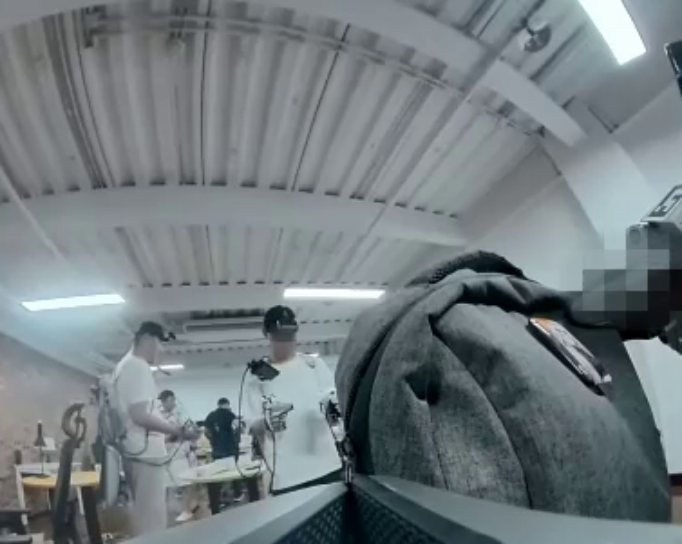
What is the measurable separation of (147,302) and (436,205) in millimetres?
3688

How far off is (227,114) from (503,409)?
7.207 feet

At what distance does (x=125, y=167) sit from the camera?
6.052ft

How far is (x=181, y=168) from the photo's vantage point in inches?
80.05

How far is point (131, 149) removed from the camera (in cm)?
174.0

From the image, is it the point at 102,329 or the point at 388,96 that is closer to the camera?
the point at 388,96

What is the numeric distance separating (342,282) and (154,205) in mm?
2770

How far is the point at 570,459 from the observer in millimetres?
78

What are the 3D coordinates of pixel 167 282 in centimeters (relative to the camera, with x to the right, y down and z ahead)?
(-222.3, 5.3, 324.5)

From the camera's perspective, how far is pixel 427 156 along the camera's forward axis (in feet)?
7.97

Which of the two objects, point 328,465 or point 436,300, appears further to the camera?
point 328,465

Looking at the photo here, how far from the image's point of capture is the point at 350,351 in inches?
6.46

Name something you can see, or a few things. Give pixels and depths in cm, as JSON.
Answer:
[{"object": "bag", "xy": [502, 411], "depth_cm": 10.1}]

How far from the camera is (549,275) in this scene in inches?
90.04

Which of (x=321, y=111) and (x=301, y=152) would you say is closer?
(x=321, y=111)

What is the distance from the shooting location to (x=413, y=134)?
2.19 m

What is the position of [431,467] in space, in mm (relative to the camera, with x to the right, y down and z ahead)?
(37, 78, 88)

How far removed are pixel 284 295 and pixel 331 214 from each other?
97.1 cm
